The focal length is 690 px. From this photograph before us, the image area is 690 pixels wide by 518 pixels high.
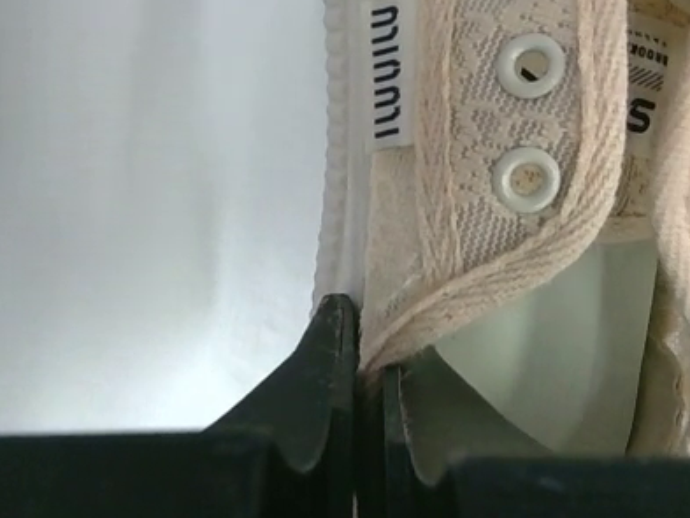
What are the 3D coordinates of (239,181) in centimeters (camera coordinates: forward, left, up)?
(28.7, 4.4, 3.2)

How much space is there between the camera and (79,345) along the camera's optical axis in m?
0.261

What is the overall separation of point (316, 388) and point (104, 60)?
0.208m

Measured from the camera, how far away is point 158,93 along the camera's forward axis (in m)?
0.269

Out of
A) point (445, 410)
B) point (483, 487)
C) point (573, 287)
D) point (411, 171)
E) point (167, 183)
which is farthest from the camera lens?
point (167, 183)

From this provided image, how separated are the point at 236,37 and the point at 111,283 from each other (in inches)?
4.39

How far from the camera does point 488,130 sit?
10.1cm

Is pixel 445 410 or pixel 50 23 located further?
pixel 50 23

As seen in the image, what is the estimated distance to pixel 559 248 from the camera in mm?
99

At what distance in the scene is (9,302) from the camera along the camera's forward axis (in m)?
0.249

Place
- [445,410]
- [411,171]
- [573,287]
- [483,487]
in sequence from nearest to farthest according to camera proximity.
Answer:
[483,487]
[445,410]
[411,171]
[573,287]

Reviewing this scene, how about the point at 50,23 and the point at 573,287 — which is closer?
the point at 573,287

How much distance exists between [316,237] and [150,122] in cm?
8.6

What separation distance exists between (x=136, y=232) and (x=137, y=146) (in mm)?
33

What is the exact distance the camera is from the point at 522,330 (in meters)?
0.135

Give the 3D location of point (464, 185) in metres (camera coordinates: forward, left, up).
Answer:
(0.102, -0.018, 0.011)

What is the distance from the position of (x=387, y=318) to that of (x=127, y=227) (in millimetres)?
184

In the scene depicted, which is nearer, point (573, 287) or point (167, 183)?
point (573, 287)

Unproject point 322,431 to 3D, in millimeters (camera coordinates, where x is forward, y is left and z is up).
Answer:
(79, 3, -19)

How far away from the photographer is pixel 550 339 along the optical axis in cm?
13.5

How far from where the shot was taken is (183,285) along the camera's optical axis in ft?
0.915

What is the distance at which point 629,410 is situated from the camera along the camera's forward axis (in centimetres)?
13.5

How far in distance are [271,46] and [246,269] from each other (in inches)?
3.76
